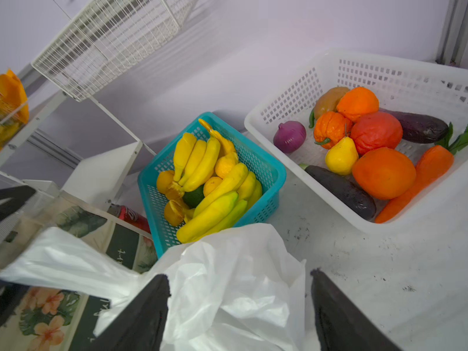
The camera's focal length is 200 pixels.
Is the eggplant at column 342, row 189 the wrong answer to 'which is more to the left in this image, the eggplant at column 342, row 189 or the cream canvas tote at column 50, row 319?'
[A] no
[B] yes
B
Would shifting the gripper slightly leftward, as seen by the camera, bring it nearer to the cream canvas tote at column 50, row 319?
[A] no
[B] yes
B
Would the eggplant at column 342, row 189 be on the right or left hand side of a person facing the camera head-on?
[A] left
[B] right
A
